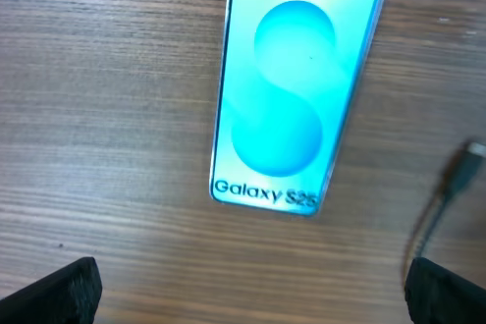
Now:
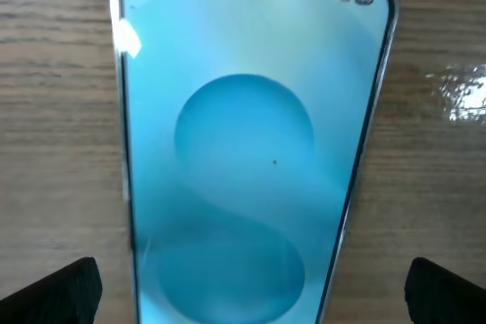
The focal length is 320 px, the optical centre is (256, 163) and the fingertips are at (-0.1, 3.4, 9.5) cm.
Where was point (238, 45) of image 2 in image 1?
out of view
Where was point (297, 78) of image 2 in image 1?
[328, 4]
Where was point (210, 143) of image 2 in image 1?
[275, 43]
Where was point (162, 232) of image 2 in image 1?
[239, 102]
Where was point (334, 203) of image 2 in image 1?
[345, 89]
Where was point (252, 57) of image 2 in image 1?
out of view
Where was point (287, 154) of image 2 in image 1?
[318, 53]
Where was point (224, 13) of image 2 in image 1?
out of view
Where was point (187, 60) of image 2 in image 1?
out of view
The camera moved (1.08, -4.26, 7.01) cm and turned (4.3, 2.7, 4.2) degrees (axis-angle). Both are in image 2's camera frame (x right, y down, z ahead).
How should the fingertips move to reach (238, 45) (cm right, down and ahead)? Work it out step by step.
In image 1: out of view, so can't triangulate
Estimated depth ≈ 8.4 cm
Right of the camera = (x - centre x) · depth / focal length = (238 - 256) · 8.4 / 320 = -0.5 cm
Down from the camera = (y - centre y) · depth / focal length = (45 - 163) · 8.4 / 320 = -3.1 cm
Offset = (right, down, depth) - fingertips = (-0.5, -3.1, 8.4) - (-0.1, 3.4, 9.5) = (-0.4, -6.5, -1.1) cm
Between the fingers? no
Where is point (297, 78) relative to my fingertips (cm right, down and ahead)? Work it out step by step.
In image 1: (328, 4)
Lens distortion: small
With the camera's turn undone = (328, 4) rotated by (-4.3, -2.7, -4.2) degrees = (300, 30)
Shift in y = 30 - 78 = -48 px
Pixels from centre = 30 - 163 = -133 px
Depth = (focal length · move down - pixels from centre · move ahead) / shift = (320 · (-4.26) - (-133) · 7.01) / (-48) = (-1363.2 - (-932.33)) / (-48) = -430.87 / (-48) = 9.0 cm
Right of the camera = (x - centre x) · depth / focal length = (297 - 256) · 9.0 / 320 = 1.2 cm
Down from the camera = (y - centre y) · depth / focal length = (78 - 163) · 9.0 / 320 = -2.4 cm
Offset = (right, down, depth) - fingertips = (1.2, -2.4, 9.0) - (-0.1, 3.4, 9.5) = (1.3, -5.8, -0.5) cm
Between the fingers? no
